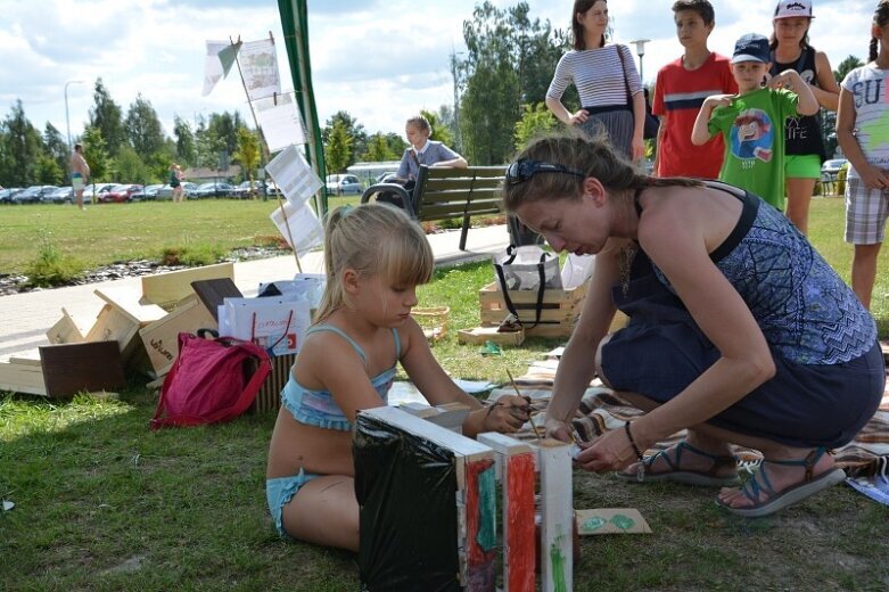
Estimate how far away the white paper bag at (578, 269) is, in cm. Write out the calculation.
Endpoints: (572, 253), (572, 289)
True size: about 23.6 cm
Size in pixels = 289 - 253 = 36 px
Focal length: about 850 px
Distance from the camera = focal length * true size / size in pixels = 850 * 23.6 / 36 = 557.2 cm
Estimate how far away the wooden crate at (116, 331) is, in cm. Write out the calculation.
Endpoints: (95, 319), (135, 338)
True size: about 23.9 cm
Size in pixels = sqrt((135 - 95)^2 + (338 - 319)^2) = 44 px
Distance from the camera = focal length * true size / size in pixels = 850 * 23.9 / 44 = 461.7 cm
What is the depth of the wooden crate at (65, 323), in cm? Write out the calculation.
Endpoints: (46, 335), (84, 335)
True size: about 21.4 cm
Size in pixels = 84 - 46 = 38 px
Distance from the camera = focal length * true size / size in pixels = 850 * 21.4 / 38 = 478.7 cm
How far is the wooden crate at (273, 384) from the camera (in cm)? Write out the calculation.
Endpoints: (286, 354), (262, 413)
True size: about 29.0 cm
Size in pixels = sqrt((286 - 262)^2 + (413 - 354)^2) = 64 px
Distance from the camera = focal length * true size / size in pixels = 850 * 29.0 / 64 = 385.2 cm
